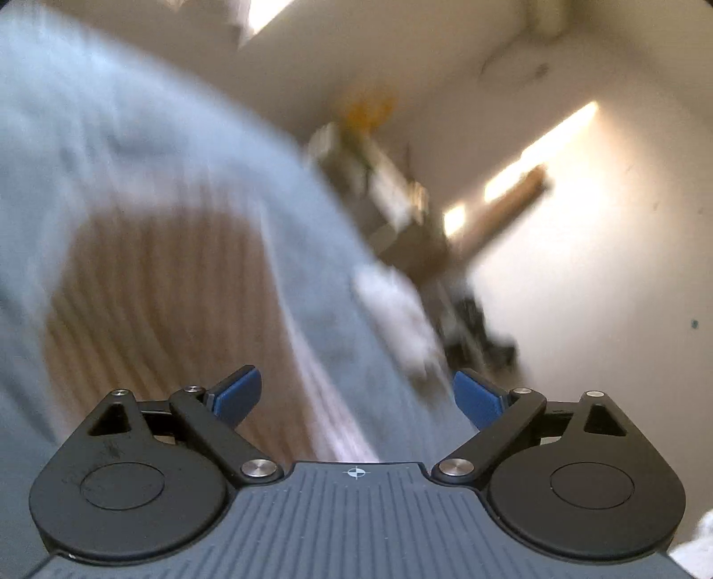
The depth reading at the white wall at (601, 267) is 1.4 meters.
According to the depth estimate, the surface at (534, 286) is 1.6 meters from the camera.
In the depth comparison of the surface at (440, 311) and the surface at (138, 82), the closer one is the surface at (138, 82).
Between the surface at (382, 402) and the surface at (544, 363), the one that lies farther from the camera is the surface at (544, 363).
